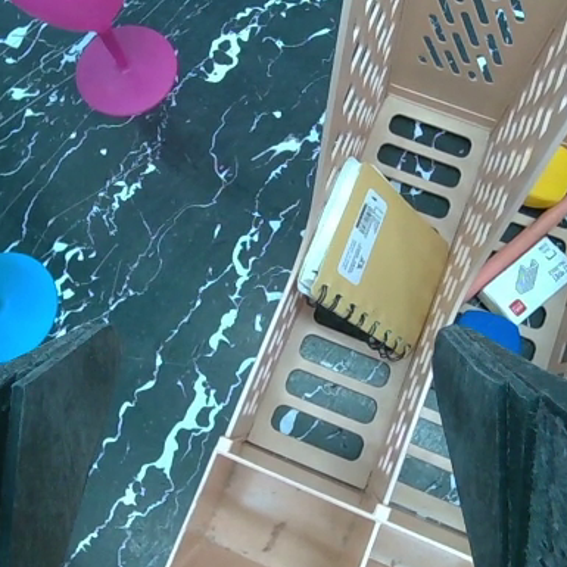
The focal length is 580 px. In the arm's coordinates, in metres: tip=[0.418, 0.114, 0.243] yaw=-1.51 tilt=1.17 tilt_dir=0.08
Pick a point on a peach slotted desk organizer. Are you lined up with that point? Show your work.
Peach slotted desk organizer: pixel (508, 36)
Going straight down, the gripper lands at: (299, 398)
Offset right in the image: about 0.123 m
Offset up in the image: about 0.192 m
Image right, in the arm's axes = (cos(yaw), sin(yaw)) = (cos(-1.51), sin(-1.51)) = (0.061, -0.998)
Image up, in the arm's axes = (-sin(yaw), cos(yaw)) = (0.998, 0.061)
Move = offset right * image right + offset up * image up = 0.123 * (0.061, -0.998) + 0.192 * (0.998, 0.061) = (0.199, -0.111) m
Goal = tip + move = (0.418, 0.114) + (0.199, -0.111) = (0.617, 0.003) m
Length of the move = sqrt(0.199^2 + (-0.111)^2) = 0.228 m
Lined up (within 0.02 m)? 0.228 >= 0.02, so no
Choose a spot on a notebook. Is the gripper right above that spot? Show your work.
Notebook: pixel (374, 261)
Going straight down, the gripper lands at: (299, 398)
Offset right in the image: about 0.044 m
Offset up in the image: about 0.069 m
Image right, in the arm's axes = (cos(yaw), sin(yaw)) = (cos(-1.51), sin(-1.51)) = (0.061, -0.998)
Image up, in the arm's axes = (-sin(yaw), cos(yaw)) = (0.998, 0.061)
Move = offset right * image right + offset up * image up = 0.044 * (0.061, -0.998) + 0.069 * (0.998, 0.061) = (0.072, -0.040) m
Goal = tip + move = (0.418, 0.114) + (0.072, -0.040) = (0.490, 0.074) m
Length of the move = sqrt(0.072^2 + (-0.040)^2) = 0.082 m
Lined up (within 0.02 m)? 0.082 >= 0.02, so no
